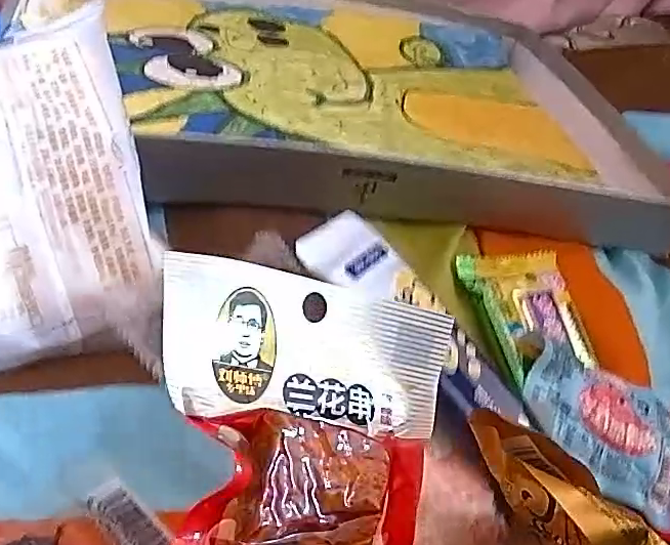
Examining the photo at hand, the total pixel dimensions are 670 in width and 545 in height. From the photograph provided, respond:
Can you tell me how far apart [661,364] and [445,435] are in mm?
143

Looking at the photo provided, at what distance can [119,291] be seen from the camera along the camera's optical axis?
252 mm

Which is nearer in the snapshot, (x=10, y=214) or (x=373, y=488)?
(x=373, y=488)

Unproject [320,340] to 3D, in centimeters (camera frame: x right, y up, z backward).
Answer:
(-0.3, -1.6, -17.5)

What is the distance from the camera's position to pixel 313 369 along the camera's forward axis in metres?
0.172

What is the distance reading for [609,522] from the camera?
195 mm

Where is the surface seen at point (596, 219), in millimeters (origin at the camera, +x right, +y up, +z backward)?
(127, 30, -360)

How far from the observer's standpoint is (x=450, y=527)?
23.9cm

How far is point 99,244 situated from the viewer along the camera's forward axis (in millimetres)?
253

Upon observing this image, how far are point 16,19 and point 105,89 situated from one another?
0.546 feet

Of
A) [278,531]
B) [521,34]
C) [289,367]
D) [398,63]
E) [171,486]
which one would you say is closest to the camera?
[278,531]

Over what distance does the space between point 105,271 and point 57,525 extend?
0.087 m

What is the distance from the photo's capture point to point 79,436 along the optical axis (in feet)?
0.753

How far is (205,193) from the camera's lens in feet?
1.029

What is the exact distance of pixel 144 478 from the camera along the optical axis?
0.755 feet

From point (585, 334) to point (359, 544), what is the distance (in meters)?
0.213

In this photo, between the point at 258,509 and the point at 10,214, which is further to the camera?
the point at 10,214

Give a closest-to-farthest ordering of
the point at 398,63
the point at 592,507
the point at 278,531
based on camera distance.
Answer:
the point at 278,531, the point at 592,507, the point at 398,63

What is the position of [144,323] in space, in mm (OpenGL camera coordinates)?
(-65, -16, -257)

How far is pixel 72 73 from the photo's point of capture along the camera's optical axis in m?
0.264

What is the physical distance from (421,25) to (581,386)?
334 mm

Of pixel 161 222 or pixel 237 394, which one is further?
pixel 161 222

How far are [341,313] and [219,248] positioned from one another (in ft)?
0.463
